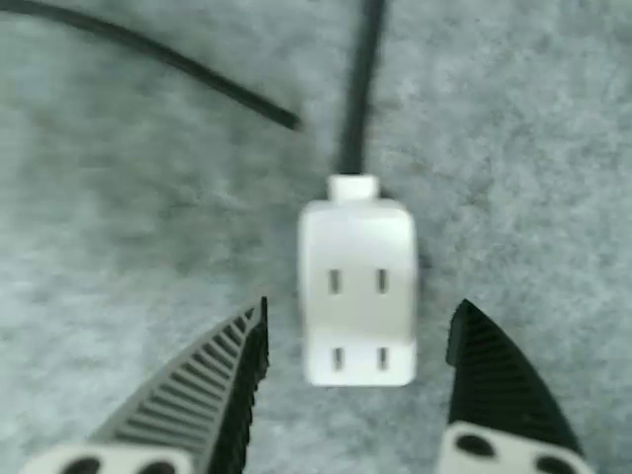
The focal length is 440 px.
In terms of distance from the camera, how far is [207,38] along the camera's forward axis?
0.128 m

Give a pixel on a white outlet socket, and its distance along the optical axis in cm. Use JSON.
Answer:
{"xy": [357, 290], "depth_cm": 12.5}

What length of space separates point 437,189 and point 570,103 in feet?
0.140

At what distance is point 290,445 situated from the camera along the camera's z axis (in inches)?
6.79

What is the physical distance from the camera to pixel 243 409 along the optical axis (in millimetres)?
99

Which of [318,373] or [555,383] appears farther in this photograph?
[555,383]

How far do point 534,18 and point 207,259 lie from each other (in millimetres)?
120

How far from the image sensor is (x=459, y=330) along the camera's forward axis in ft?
0.369

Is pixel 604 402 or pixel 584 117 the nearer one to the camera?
pixel 584 117

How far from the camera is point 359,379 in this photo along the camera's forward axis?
0.131m

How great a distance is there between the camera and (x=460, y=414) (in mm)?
84

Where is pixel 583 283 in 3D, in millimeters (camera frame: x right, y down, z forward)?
(86, 15, 143)

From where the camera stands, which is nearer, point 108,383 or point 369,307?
point 369,307

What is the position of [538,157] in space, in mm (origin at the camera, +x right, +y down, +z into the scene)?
(66, -24, 132)

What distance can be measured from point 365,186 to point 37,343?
5.33 inches

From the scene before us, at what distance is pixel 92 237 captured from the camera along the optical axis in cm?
15.1

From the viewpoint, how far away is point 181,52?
12.9 cm

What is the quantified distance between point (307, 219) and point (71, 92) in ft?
0.271
